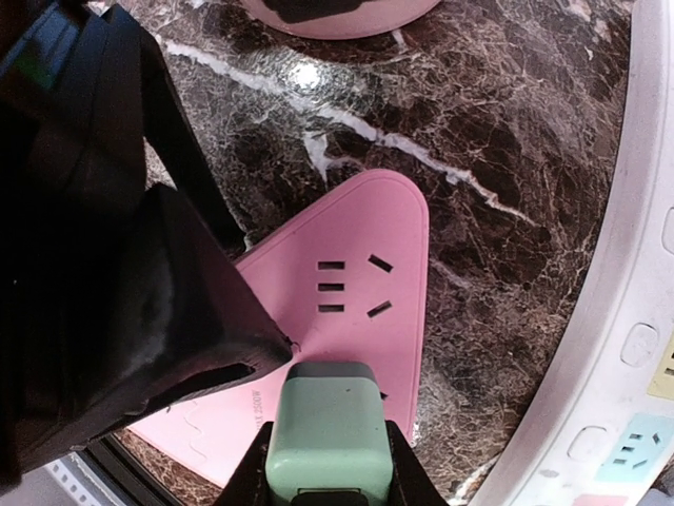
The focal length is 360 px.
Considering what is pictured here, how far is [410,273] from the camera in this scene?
100 millimetres

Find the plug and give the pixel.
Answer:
(321, 422)

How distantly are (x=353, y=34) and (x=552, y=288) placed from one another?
12.4cm

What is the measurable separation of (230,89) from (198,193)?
6.4 centimetres

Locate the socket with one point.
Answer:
[358, 286]

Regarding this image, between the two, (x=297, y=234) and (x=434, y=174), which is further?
(x=434, y=174)

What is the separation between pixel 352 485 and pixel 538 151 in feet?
0.411

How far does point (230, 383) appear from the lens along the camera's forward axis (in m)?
0.087

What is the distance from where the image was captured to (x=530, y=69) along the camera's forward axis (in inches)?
4.41

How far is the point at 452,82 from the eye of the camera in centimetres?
11.9

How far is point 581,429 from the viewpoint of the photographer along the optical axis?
98 mm

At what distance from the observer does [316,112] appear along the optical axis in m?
0.130

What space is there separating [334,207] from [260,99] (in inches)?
2.62

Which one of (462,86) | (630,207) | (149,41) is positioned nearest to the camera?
(149,41)

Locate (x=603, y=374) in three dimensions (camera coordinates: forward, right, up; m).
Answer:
(0.094, 0.095, -0.042)

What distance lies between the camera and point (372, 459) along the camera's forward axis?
0.062m

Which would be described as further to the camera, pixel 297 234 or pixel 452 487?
pixel 452 487

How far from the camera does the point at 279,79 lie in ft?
0.429

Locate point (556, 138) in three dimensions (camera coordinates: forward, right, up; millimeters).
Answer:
(114, 87, 44)
